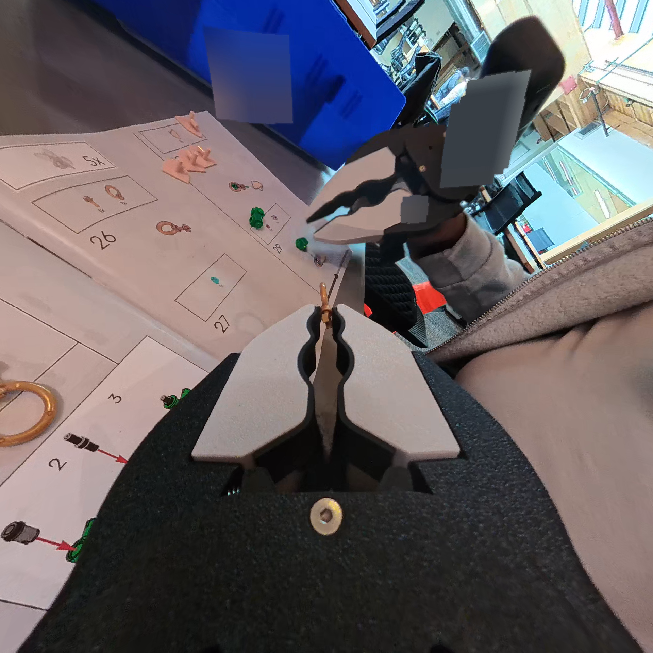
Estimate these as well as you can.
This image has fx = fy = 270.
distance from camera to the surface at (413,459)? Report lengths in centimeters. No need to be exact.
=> 6 cm
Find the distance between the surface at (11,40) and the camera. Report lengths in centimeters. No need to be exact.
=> 14 cm
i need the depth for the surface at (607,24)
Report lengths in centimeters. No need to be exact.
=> 419 cm
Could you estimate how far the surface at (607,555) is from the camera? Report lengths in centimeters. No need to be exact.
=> 16 cm
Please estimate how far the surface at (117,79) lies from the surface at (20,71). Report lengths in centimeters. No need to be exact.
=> 6 cm
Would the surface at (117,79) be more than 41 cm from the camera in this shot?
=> no
